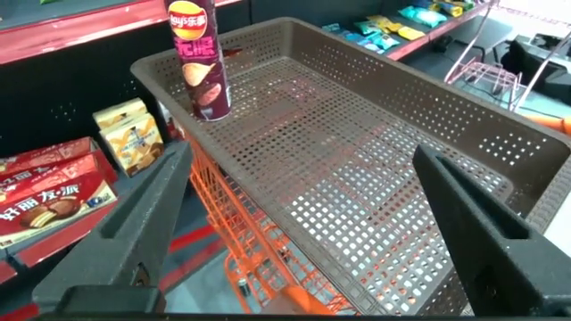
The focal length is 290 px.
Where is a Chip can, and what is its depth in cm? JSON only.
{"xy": [200, 61], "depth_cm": 40.1}
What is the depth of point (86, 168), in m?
0.634
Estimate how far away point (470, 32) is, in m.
1.844
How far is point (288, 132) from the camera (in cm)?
46.7
